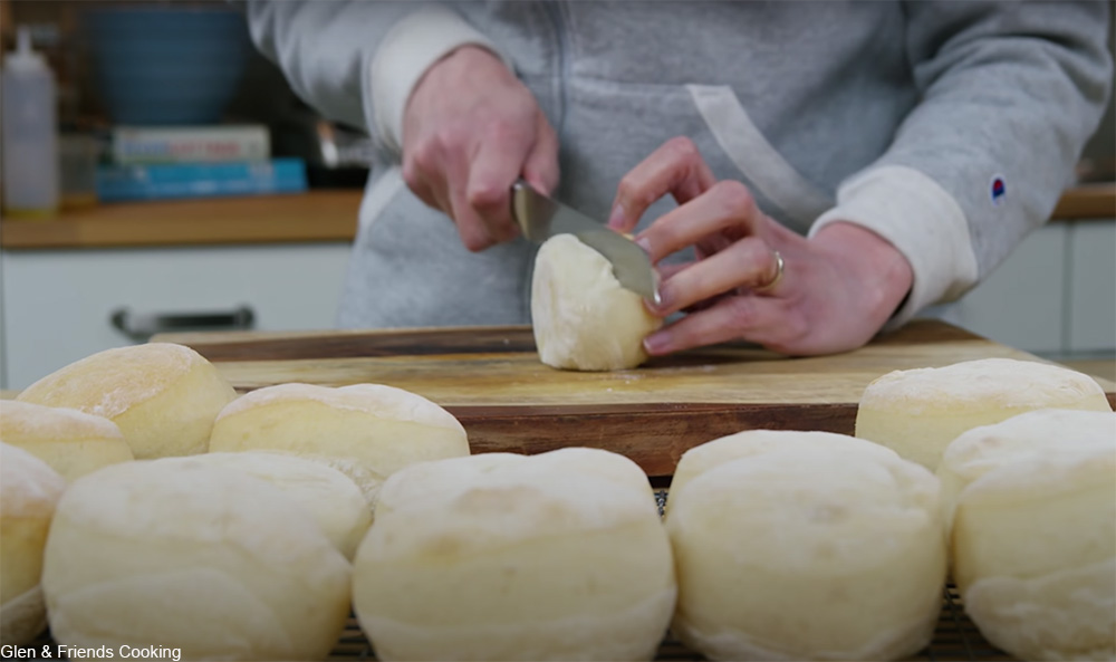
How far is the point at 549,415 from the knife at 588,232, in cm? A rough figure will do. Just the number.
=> 21
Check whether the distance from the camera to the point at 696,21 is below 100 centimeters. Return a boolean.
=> false
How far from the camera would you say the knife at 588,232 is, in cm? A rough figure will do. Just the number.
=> 121
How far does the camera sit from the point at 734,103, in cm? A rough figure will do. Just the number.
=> 135
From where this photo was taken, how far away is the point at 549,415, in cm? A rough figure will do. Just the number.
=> 103
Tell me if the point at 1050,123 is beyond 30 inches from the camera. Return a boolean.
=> true
